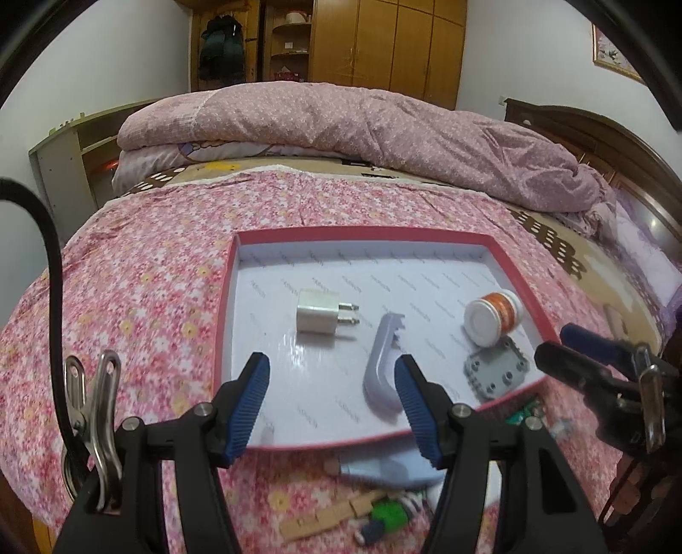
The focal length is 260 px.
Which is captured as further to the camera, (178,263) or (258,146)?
(258,146)

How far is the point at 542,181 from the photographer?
1.634 ft

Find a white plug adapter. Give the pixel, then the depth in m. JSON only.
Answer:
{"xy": [317, 316], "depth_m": 0.175}

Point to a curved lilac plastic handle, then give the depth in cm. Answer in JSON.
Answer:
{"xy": [381, 370], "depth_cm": 15.9}

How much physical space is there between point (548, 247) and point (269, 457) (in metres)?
0.589

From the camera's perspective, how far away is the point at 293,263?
0.776ft

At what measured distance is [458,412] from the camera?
0.071 metres

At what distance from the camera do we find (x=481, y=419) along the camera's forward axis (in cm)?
6.6

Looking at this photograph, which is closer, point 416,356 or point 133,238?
point 416,356

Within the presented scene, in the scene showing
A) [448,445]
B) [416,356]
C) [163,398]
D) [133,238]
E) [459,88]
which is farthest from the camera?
[459,88]

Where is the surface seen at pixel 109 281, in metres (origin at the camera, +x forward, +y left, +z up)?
(0.202, 0.231, 0.010)

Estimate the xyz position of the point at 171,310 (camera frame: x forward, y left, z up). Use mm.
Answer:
(185, 130, -16)

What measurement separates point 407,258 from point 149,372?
255mm

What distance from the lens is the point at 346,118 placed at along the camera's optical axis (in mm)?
535

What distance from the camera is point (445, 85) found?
1996 mm

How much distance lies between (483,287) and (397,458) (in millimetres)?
200

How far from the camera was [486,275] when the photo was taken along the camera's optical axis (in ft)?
0.846

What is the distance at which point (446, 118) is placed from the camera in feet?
1.835

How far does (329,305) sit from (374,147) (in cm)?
53.6
